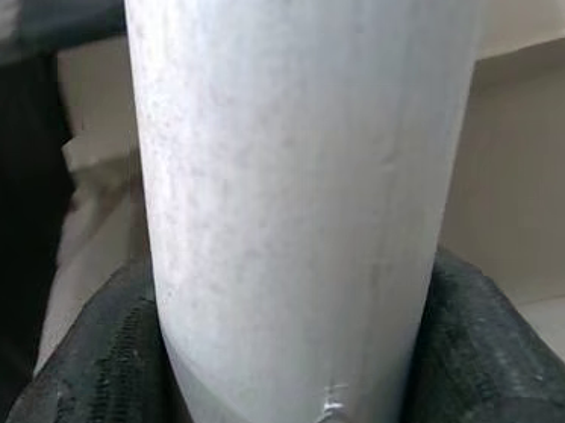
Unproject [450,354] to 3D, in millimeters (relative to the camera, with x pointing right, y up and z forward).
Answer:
(19, -16, 73)

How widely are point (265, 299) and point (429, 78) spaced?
0.027 m

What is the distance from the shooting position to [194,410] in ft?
0.249

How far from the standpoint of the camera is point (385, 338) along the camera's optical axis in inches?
2.75

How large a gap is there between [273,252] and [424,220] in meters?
0.016

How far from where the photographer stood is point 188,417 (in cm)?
7.8

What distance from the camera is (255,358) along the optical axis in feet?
0.220

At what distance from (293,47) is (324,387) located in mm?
37

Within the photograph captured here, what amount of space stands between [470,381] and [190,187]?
0.036 meters

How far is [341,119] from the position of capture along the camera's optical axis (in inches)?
2.28

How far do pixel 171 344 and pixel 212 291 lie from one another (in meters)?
0.013

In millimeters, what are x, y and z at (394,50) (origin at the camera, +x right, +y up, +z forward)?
(11, 16, 62)

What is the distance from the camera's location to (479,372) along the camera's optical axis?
0.221ft

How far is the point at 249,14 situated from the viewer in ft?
0.189

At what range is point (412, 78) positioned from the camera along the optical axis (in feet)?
0.202

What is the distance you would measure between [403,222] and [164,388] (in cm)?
3.6

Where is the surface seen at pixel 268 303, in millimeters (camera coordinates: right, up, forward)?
(-1, -9, 63)

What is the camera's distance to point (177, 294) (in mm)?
68
